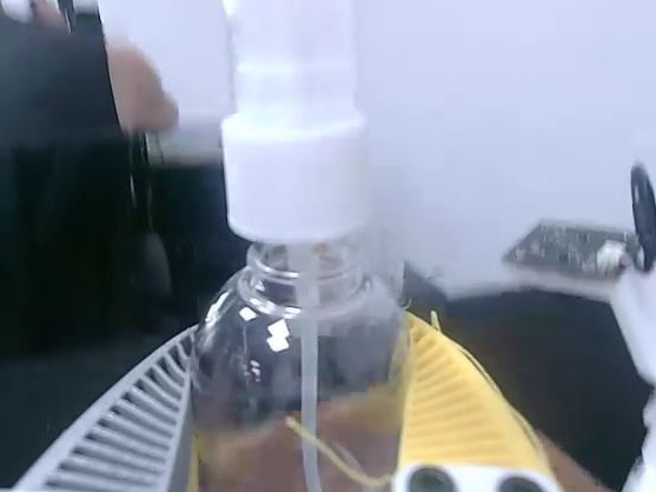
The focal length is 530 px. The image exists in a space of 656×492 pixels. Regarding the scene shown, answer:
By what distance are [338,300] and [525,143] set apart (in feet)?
3.12

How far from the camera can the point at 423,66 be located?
1184mm

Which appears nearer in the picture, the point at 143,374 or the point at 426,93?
the point at 143,374

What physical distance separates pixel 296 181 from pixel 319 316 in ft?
0.08

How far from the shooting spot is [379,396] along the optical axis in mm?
96

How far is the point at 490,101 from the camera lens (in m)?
1.02

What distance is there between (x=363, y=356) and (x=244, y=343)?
21 millimetres

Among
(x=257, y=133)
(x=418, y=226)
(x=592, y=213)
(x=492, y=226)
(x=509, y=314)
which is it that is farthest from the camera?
(x=418, y=226)

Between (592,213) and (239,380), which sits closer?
(239,380)

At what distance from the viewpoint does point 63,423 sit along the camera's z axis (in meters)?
0.38

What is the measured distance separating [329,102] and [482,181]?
1047 mm

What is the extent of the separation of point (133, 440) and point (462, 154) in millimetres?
1097

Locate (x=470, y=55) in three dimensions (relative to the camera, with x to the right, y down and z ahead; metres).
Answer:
(0.275, -0.368, 1.049)

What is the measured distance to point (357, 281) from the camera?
3.82 inches

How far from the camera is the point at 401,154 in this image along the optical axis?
1304 mm

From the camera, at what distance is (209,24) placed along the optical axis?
1.56 m

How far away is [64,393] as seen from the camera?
1.356ft

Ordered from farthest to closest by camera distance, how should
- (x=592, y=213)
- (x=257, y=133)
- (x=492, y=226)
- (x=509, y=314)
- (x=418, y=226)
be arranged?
(x=418, y=226), (x=492, y=226), (x=592, y=213), (x=509, y=314), (x=257, y=133)

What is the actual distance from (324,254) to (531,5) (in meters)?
0.97

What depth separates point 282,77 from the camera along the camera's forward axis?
3.04 inches

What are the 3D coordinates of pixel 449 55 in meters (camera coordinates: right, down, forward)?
(0.247, -0.388, 1.102)

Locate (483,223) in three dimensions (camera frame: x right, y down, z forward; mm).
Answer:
(311, -46, 1095)

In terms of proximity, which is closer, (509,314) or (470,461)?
(470,461)
